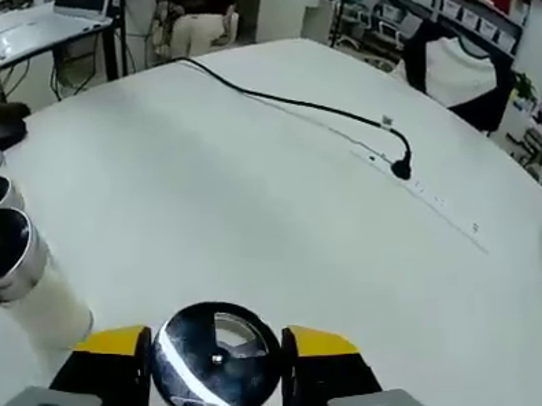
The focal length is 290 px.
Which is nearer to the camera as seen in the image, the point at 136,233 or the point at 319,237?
the point at 136,233

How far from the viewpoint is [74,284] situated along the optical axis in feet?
0.698

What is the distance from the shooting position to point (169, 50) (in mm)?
1705

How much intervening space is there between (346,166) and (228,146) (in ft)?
0.586

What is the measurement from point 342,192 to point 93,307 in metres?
0.322

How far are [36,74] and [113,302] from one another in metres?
1.971

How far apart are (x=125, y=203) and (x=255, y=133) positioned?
22.8 cm

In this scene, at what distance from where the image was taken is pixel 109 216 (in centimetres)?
27.5

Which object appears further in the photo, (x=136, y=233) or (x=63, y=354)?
(x=136, y=233)

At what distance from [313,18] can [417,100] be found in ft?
10.658

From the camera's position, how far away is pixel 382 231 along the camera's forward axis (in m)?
0.347

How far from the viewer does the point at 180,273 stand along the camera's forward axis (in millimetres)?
252

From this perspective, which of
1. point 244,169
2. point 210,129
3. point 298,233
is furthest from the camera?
point 210,129

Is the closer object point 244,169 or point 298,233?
point 298,233

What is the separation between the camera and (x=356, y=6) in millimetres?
3587

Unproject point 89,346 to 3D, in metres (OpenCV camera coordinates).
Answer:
(-0.057, 0.049, 0.073)

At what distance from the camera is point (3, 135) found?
295 millimetres

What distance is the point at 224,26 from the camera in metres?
1.841

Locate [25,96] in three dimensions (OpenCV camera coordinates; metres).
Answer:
(-1.602, -0.732, 1.306)

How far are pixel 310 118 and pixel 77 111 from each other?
1.367 ft

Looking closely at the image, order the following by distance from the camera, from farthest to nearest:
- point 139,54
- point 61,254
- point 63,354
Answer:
point 139,54
point 61,254
point 63,354

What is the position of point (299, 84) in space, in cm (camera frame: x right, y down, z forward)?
(7.3, -26.7, 61.5)

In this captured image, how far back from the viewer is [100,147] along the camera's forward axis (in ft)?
1.135
